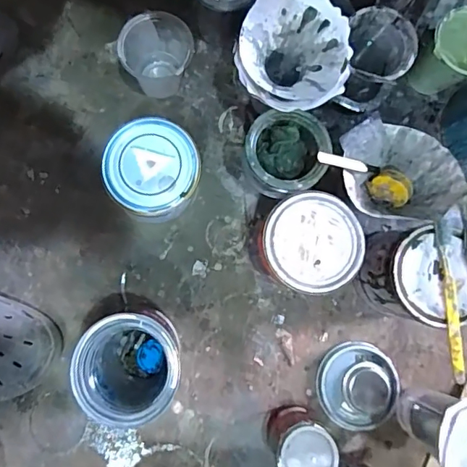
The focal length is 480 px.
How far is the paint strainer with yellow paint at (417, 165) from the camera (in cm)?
54.4
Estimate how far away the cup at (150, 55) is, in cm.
63.4
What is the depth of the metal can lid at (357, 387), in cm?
60.8
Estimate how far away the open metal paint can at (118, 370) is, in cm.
54.8
